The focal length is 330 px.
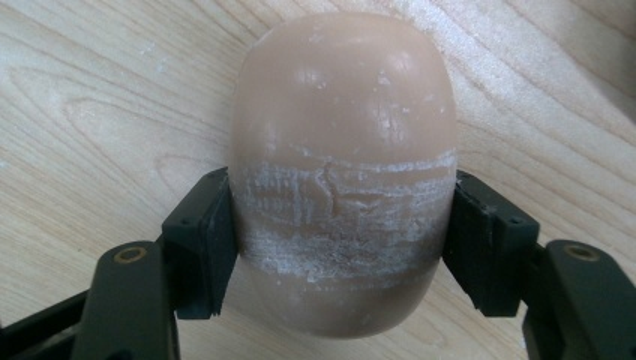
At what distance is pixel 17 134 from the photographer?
0.322ft

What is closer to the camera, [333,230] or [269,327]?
[333,230]

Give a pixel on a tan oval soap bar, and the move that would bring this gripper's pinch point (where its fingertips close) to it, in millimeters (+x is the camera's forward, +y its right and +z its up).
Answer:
[341,164], offset (-47, -4, 10)

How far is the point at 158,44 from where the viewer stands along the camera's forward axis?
0.289 feet

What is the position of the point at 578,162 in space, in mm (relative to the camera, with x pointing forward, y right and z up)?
(100, 80, 5)

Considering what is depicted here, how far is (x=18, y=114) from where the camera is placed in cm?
9.6

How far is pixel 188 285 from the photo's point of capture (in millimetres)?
67

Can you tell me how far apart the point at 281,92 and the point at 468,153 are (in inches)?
2.51

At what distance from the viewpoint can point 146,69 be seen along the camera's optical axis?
0.09 metres

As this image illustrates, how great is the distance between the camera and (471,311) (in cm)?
12.1

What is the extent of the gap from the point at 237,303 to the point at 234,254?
4.7 cm

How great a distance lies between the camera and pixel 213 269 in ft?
0.23

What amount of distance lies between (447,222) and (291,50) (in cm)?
5.5

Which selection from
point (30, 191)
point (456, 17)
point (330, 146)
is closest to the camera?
point (330, 146)

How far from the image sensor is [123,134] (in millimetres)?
97

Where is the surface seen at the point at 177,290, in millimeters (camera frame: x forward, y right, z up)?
(67, -29, -23)

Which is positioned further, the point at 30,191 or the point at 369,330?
the point at 30,191

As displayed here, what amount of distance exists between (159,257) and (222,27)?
6.0 centimetres
